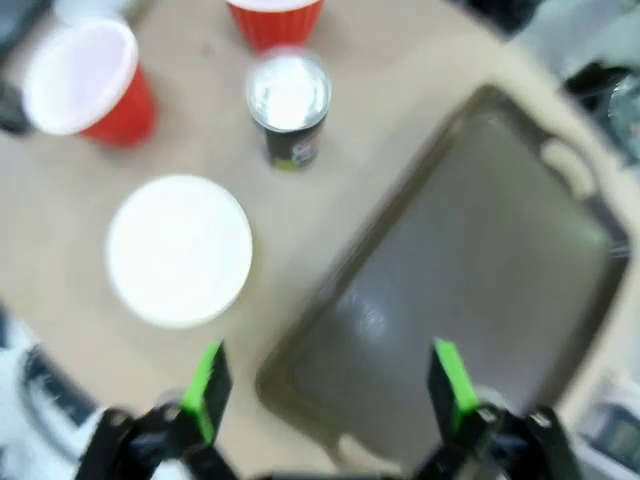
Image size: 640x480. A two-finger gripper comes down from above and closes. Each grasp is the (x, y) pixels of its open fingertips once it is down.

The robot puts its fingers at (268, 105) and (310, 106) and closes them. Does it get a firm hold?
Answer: No

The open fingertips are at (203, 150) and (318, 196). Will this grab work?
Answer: No

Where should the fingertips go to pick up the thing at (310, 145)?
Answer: [[238, 110], [340, 106]]

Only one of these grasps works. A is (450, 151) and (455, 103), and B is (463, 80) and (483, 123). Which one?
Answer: B

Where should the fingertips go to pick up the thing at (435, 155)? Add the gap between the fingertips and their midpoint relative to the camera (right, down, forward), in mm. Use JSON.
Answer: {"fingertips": [[480, 74], [495, 129]], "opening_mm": 65, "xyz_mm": [172, -154, 332]}

